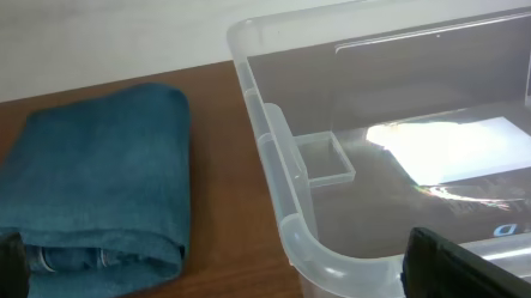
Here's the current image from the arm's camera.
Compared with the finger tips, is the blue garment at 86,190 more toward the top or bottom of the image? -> The blue garment at 86,190 is nearer the top of the image than the finger tips.
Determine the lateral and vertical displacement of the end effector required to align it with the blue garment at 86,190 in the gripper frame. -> The gripper should go 10.8 centimeters to the left and 12.4 centimeters down.
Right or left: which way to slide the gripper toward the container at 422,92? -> right
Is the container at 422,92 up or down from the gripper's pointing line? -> In the gripper frame, pointing straight at the container at 422,92 requires the gripper to move down.
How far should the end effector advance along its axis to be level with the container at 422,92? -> 29.1 centimeters from the fingertips.
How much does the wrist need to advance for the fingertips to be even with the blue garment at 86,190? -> It's 18.6 centimeters.
